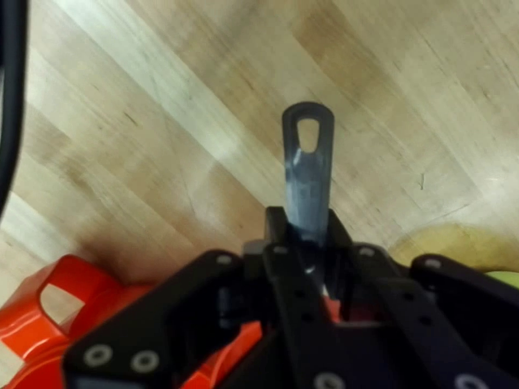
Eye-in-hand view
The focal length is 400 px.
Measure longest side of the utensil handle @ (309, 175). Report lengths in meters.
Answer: 0.053 m
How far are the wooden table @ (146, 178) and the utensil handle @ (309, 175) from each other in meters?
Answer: 0.128 m
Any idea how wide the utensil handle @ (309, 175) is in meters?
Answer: 0.017 m
